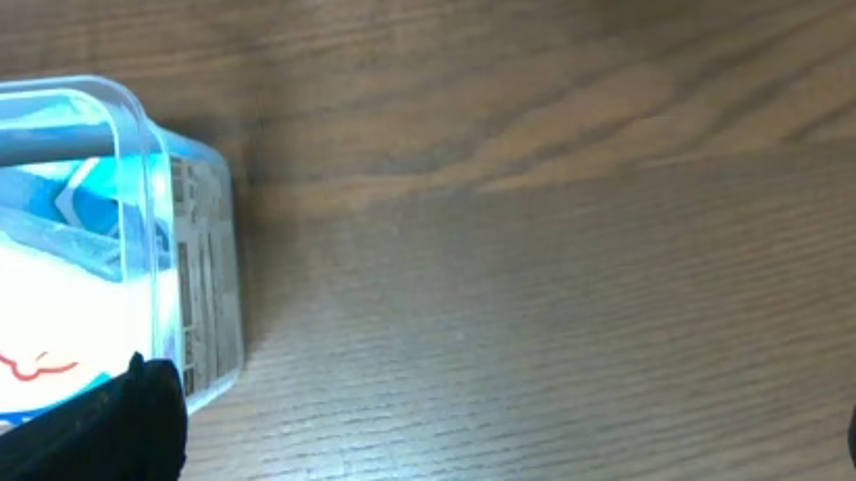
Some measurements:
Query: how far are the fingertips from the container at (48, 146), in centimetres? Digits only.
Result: 26.2
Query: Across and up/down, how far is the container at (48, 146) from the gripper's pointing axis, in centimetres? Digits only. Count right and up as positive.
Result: -19.0, -3.2
